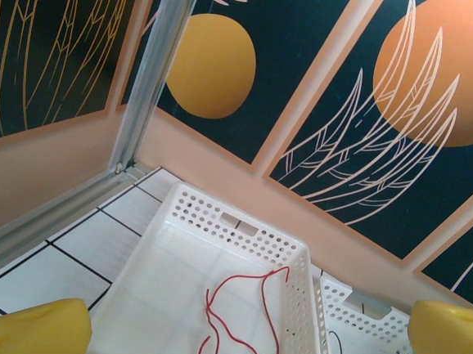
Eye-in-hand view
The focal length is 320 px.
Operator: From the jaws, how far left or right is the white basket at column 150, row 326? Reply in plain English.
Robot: It comes to 11.8 cm left.
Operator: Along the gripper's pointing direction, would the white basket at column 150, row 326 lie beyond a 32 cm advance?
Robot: no
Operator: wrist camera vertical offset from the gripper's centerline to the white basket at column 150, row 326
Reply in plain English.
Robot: Nudge it 24.7 cm down.
